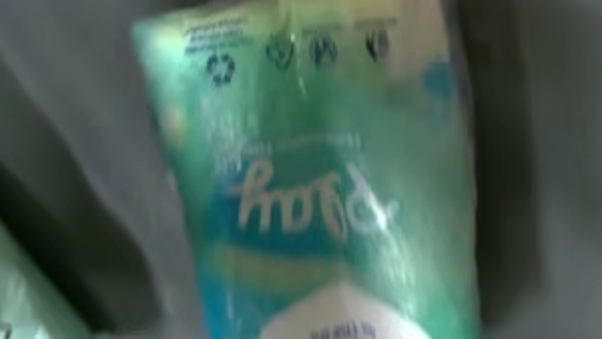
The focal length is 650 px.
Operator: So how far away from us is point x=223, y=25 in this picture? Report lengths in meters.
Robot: 0.102 m
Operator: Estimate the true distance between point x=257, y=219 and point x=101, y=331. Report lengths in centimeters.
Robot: 6.7 cm
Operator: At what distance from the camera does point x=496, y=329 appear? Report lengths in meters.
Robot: 0.134 m
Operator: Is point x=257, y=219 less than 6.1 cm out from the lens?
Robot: no
